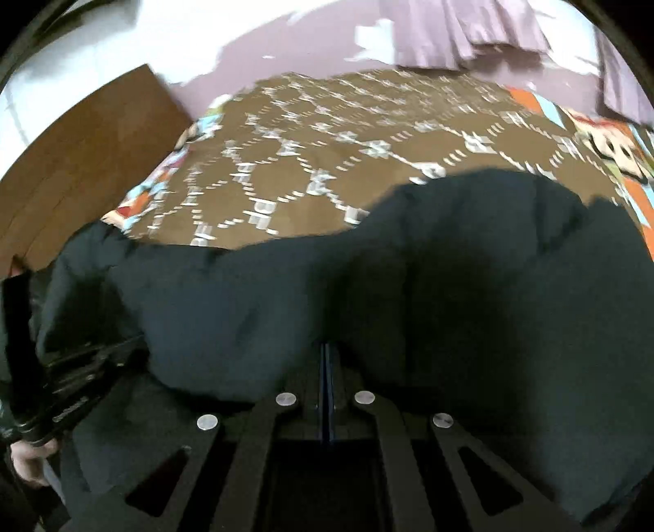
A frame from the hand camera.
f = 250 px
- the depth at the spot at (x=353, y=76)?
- 0.508 m.
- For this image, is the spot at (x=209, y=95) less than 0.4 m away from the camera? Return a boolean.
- False
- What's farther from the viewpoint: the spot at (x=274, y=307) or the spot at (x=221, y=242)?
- The spot at (x=221, y=242).
